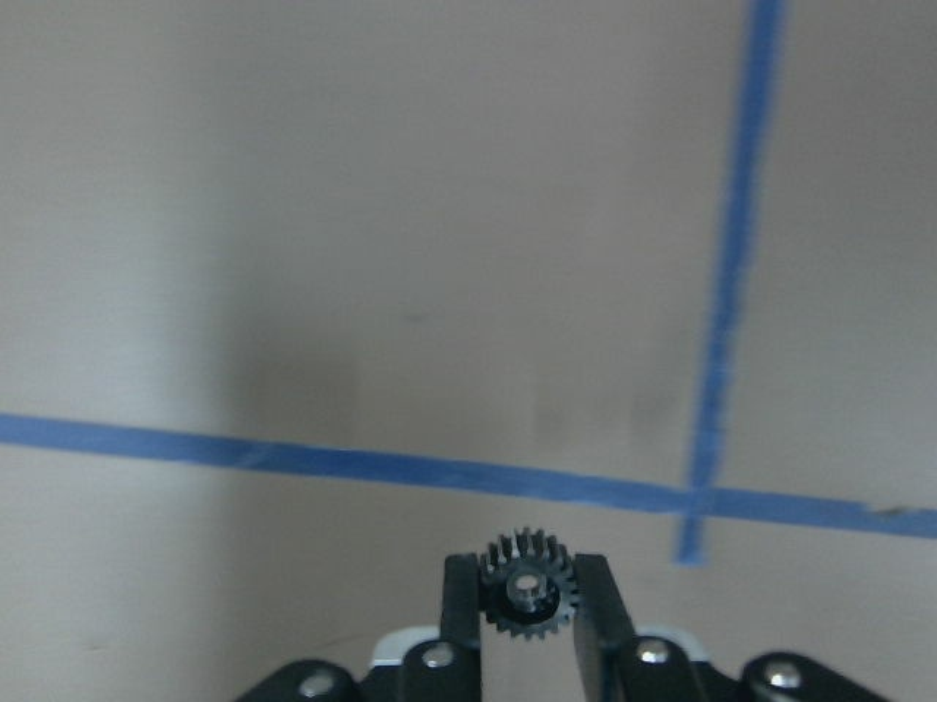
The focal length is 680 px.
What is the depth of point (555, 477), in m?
0.232
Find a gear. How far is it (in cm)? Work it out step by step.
Pixel: (529, 576)
Edge pixels: (484, 590), (573, 578)
Size in the image = sqrt((573 - 484)**2 + (590 - 578)**2) = 90 px
Real size ~ 1.9 cm
Depth = focal length * real size / size in the image = 680 * 1.9 / 90 = 14.4 cm
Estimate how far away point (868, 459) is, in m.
0.225
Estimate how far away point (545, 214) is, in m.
0.213
